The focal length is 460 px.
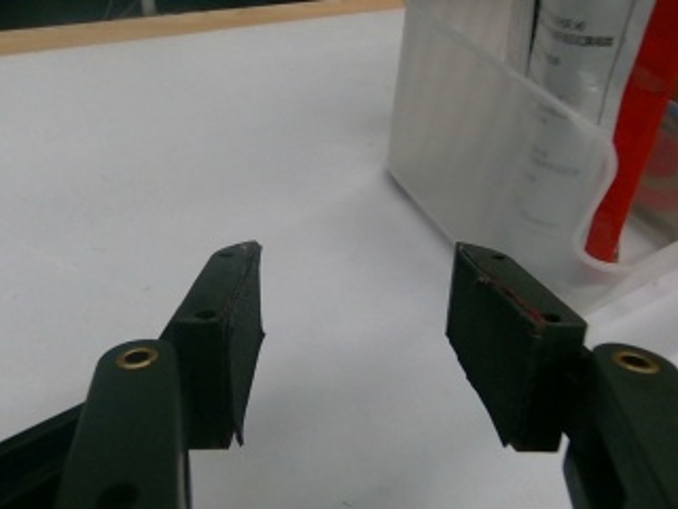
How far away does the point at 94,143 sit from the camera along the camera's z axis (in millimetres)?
249

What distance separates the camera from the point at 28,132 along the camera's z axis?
248 millimetres

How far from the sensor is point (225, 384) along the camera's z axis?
0.074 m

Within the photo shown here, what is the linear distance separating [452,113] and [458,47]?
2.5 centimetres

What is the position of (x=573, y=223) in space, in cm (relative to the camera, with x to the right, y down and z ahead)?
(7.9, -1.0, 15.9)

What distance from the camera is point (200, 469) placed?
14.8 centimetres

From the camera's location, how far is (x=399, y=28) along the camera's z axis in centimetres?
40.1

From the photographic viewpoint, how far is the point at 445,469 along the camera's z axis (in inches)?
6.26

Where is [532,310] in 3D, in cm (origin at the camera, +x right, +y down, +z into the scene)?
(3.2, 0.9, 7.7)

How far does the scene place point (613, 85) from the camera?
140mm

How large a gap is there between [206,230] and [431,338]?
11.4 cm

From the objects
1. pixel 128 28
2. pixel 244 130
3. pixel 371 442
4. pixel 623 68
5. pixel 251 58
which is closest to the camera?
pixel 623 68

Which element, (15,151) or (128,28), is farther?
(128,28)

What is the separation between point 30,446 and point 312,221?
0.179 m

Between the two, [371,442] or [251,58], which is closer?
[371,442]

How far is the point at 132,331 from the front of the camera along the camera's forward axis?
177mm

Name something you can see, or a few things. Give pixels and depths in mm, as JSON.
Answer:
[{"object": "bin", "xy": [488, 138], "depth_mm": 178}]

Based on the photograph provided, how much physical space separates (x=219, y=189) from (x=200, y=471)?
0.456ft
